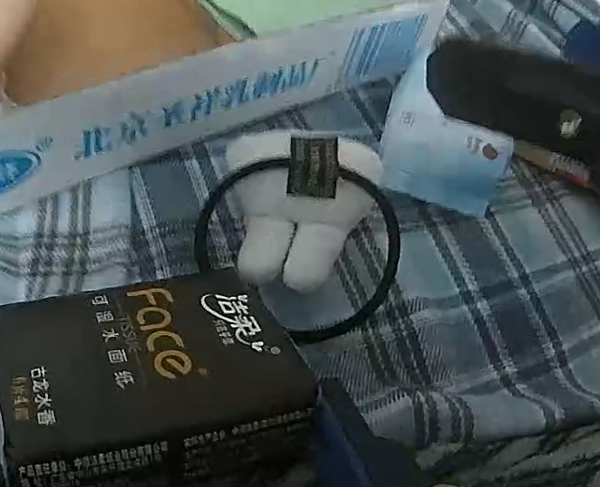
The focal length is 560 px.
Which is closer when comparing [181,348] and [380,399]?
[181,348]

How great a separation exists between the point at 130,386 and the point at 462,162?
0.126 m

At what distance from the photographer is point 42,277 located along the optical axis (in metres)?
0.144

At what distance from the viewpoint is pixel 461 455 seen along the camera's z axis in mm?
133

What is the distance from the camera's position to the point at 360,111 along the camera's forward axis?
22.5 centimetres

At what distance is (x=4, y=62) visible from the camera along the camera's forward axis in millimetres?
147

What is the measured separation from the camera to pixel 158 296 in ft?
0.407

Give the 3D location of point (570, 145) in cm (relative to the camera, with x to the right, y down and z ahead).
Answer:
(5.1, -1.7, 9.4)

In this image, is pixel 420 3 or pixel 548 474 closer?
pixel 548 474

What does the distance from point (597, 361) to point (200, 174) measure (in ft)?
0.519

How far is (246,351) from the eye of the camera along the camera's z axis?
0.379 ft

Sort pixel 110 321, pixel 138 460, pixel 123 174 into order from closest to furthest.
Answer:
1. pixel 138 460
2. pixel 110 321
3. pixel 123 174

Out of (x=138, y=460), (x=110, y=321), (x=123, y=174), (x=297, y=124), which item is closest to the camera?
(x=138, y=460)

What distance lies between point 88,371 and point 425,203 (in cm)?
14.0

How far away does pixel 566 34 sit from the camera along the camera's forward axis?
30.0 cm

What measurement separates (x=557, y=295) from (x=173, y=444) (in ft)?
0.512

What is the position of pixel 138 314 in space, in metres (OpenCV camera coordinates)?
(-0.035, 0.016, 0.117)

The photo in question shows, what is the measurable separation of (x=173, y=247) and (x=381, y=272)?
6.4 centimetres

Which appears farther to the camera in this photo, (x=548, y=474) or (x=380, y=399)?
(x=380, y=399)

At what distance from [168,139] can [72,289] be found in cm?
5.9

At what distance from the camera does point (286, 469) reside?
0.114 meters

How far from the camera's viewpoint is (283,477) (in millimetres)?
113

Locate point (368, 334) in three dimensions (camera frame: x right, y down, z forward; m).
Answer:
(0.021, 0.026, 0.163)
